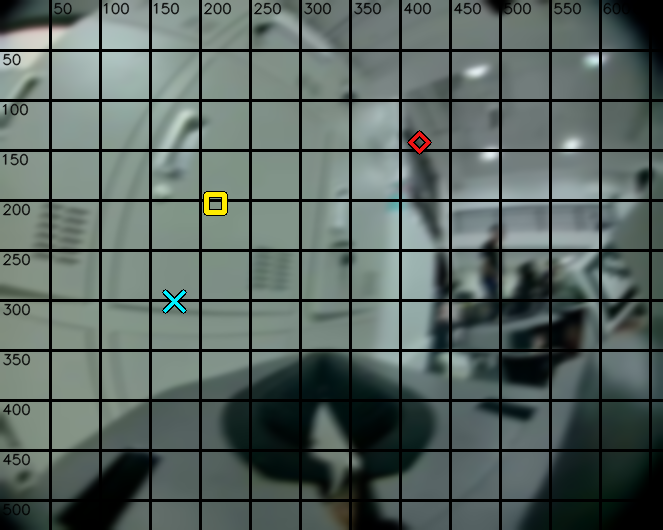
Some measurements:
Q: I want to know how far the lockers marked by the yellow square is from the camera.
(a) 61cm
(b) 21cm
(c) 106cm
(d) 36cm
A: (b)
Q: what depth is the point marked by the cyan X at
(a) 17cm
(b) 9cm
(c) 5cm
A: (a)
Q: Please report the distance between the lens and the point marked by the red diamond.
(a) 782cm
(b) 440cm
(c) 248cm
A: (b)
